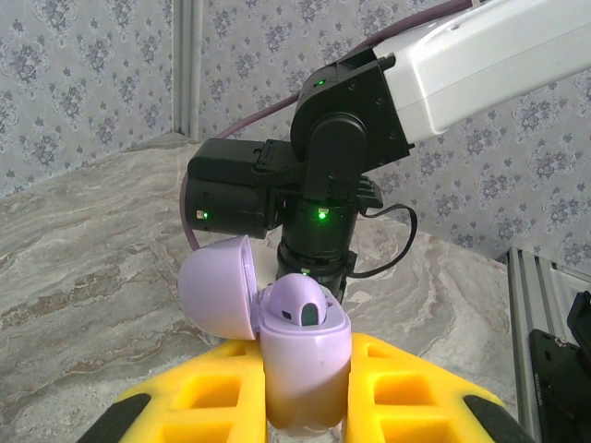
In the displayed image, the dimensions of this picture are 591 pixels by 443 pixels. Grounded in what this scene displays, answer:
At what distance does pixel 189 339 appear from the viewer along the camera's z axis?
0.383 m

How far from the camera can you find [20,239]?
44.9 cm

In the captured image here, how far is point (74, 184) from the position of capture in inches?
22.19

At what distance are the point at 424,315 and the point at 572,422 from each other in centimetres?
18.2

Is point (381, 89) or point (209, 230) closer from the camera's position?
point (381, 89)

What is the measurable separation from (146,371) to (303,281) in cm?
33.1

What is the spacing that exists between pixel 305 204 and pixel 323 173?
38 mm

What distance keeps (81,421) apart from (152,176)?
1.359ft

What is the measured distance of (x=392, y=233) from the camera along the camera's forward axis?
2.054ft

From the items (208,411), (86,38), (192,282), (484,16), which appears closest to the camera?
(208,411)

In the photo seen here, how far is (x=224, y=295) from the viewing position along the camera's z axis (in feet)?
0.250

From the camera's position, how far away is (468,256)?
24.23 inches

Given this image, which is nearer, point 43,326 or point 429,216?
point 43,326

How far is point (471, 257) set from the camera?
2.016ft

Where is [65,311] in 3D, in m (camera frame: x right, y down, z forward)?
(-0.249, 0.095, 0.380)

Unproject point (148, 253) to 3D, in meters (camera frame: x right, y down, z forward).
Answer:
(-0.199, 0.041, 0.474)

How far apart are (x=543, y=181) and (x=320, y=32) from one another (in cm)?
45.6

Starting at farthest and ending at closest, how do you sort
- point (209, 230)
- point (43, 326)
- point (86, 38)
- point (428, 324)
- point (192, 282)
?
1. point (86, 38)
2. point (428, 324)
3. point (43, 326)
4. point (209, 230)
5. point (192, 282)

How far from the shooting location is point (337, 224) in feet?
0.859

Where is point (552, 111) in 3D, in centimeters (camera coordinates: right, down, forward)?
(38.7, -17.0, 54.8)

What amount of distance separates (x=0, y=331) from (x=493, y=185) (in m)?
0.714

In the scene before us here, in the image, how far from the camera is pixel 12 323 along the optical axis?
1.173ft

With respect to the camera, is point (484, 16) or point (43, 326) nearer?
point (484, 16)
